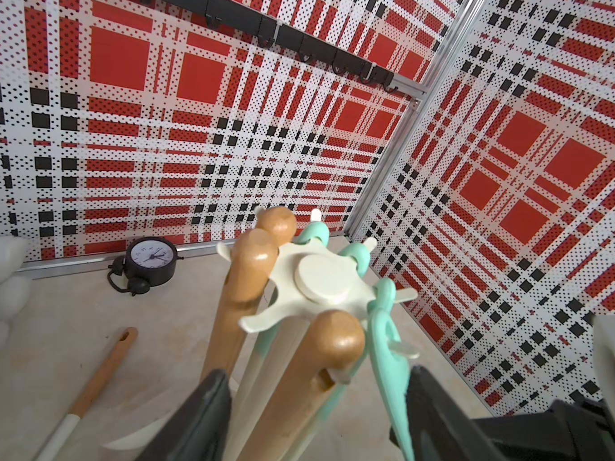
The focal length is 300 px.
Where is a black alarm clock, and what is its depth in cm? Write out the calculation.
Location: (148, 264)
Edges: (131, 243), (153, 285)
Apparent size = sqrt((153 - 131)**2 + (285 - 243)**2) = 47 px
True size ~ 8.6 cm
Depth = focal length * true size / apparent size = 300 * 8.6 / 47 = 54.9 cm
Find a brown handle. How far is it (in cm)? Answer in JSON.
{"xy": [112, 361], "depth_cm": 43.4}
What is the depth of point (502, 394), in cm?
71.5
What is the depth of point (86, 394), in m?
0.395
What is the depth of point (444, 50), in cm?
75.5
